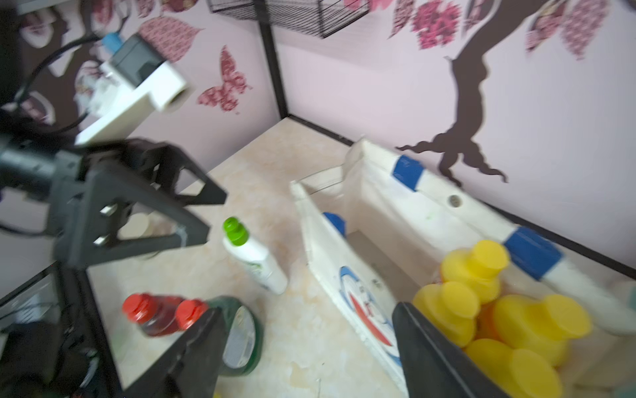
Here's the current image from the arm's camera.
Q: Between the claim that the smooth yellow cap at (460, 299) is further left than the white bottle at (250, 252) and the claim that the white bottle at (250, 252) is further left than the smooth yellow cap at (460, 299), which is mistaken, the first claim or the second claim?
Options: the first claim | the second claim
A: the first claim
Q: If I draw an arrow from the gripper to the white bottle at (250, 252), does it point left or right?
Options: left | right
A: left
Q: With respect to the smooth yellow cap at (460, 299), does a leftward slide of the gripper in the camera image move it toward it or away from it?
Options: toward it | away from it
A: away from it
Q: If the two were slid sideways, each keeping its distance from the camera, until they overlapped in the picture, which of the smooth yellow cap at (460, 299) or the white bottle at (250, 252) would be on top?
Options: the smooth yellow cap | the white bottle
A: the smooth yellow cap
